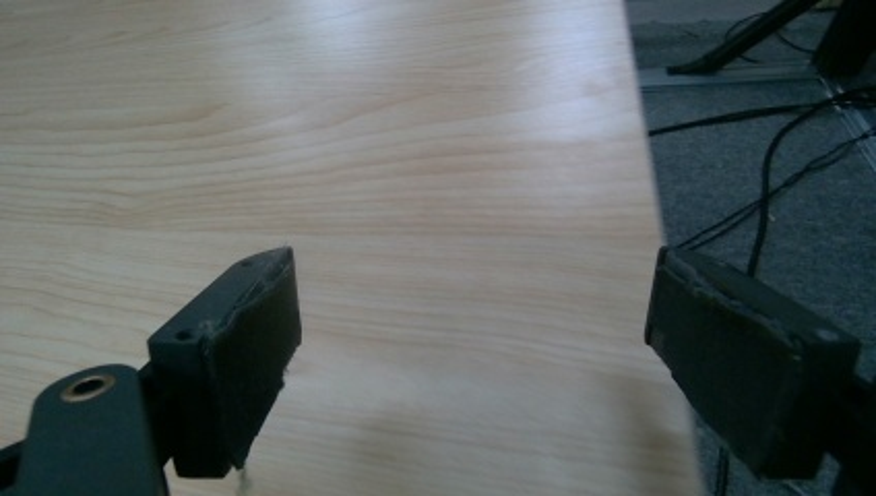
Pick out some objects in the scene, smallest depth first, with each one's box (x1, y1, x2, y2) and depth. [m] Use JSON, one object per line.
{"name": "black cable", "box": [678, 128, 876, 250], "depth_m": 1.000}
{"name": "black cable", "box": [746, 103, 831, 277], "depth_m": 1.007}
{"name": "black cable", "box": [649, 87, 876, 136], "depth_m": 1.094}
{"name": "black metal stand leg", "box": [667, 0, 818, 74], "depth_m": 1.195}

